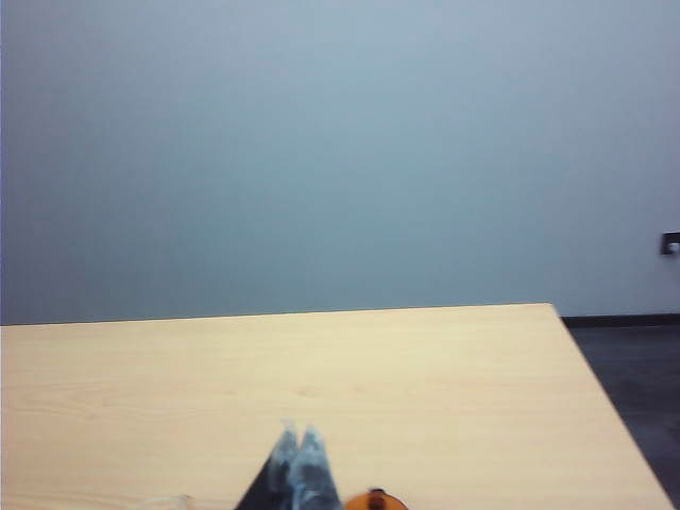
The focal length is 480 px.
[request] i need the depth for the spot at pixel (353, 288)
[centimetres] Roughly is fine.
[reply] About 205 centimetres.
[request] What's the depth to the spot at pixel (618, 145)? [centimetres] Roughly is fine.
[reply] Estimated at 172 centimetres.
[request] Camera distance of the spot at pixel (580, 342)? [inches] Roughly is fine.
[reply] The spot at pixel (580, 342) sits about 77 inches away.
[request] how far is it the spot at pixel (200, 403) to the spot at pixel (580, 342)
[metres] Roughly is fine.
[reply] Straight line: 1.78 metres.
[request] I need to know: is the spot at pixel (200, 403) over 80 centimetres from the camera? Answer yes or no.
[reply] no
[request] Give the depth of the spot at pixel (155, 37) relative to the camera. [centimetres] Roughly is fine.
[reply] It's about 164 centimetres away.
